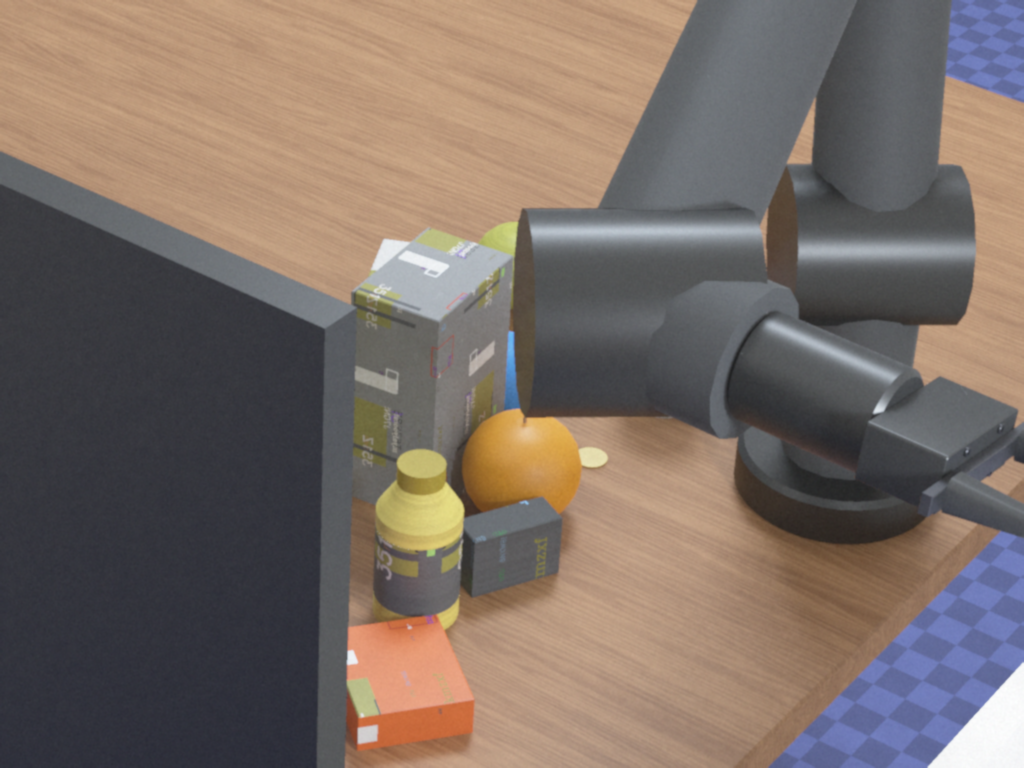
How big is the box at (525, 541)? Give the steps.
Physical size ≈ 6.7 cm
Edge pixels: (461, 559), (561, 532)
Size in the image = √((561 - 461)² + (559 - 532)²) = 104 px
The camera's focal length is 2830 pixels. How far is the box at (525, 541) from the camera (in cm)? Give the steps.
Depth = focal length × physical size / size in the image = 2830 × 6.7 / 104 = 182.3 cm
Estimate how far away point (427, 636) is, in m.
1.72
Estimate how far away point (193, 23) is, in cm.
243.9
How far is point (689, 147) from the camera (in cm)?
142.4
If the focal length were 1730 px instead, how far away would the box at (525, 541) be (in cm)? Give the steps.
Depth = focal length × physical size / size in the image = 1730 × 6.7 / 104 = 111.5 cm
